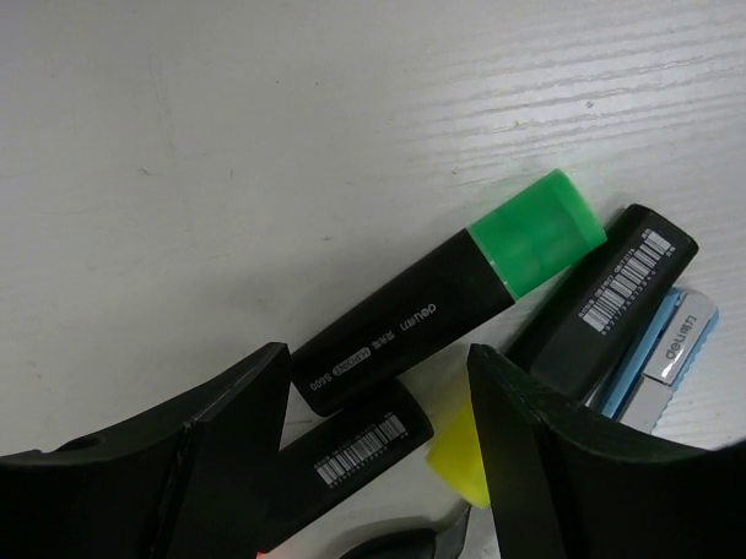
[request] Rotating the picture 90 degrees counterclockwise, which would sit farther left, the black barcoded marker at (350, 448) or the light blue cutter at (669, 351)?
[A] the black barcoded marker
[B] the light blue cutter
[reply] [B]
[request] If the green-capped black highlighter at (468, 288) slid into the light blue cutter at (669, 351), which way would the light blue cutter at (669, 351) get knocked from the camera's view, right or left?
[A] right
[B] left
[reply] [A]
[request] Counting pixel columns from the left edge, does the light blue cutter at (669, 351) sit in a lower-numbered column than the yellow cap at (460, 448)?
[A] no
[B] yes
[reply] [A]
[request] If someone looked at this image through the back of the sheet, on which side of the green-capped black highlighter at (468, 288) would they see the black barcoded marker at (350, 448), left or right?
[A] right
[B] left
[reply] [A]
